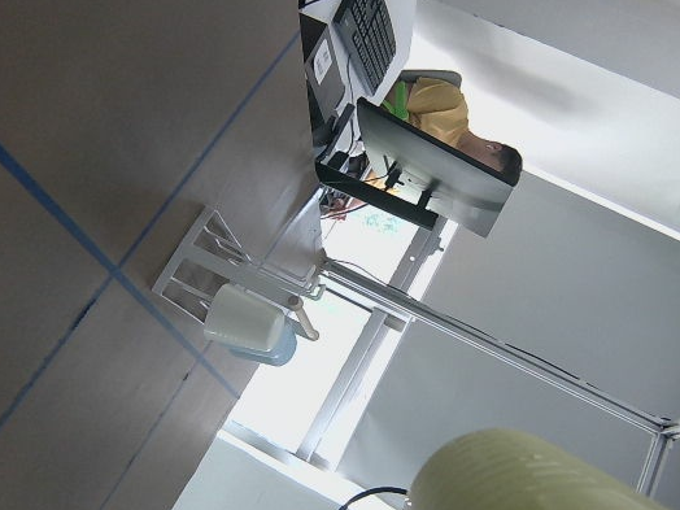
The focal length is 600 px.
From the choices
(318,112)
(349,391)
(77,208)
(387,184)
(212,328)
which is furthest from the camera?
(349,391)

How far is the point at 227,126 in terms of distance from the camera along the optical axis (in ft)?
2.489

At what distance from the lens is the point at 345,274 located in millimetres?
1500

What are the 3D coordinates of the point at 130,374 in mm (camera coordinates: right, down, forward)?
(-280, 160, 820)

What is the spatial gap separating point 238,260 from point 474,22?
1.744 metres

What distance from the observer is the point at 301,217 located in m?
1.191

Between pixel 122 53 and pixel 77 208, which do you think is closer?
pixel 122 53

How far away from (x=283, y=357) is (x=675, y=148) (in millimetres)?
2108

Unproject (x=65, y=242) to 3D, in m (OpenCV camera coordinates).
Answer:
(-0.254, -0.012, 0.574)

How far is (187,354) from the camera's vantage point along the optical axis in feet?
3.227

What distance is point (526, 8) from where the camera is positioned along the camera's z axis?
7.462ft

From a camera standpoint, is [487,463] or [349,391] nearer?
[487,463]

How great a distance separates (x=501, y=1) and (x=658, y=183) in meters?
1.042

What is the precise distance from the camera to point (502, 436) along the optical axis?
19.1 cm

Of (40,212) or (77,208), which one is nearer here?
(40,212)

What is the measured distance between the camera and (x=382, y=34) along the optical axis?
55.31 inches

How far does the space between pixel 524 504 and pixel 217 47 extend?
2.001 ft

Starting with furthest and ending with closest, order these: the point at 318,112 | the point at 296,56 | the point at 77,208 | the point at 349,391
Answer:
the point at 349,391
the point at 318,112
the point at 296,56
the point at 77,208

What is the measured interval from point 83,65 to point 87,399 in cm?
42.2

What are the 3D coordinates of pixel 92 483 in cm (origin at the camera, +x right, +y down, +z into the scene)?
(-35.1, 32.6, 87.0)

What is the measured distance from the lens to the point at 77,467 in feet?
2.627

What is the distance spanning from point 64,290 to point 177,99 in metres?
0.222

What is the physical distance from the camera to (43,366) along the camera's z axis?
2.060 ft
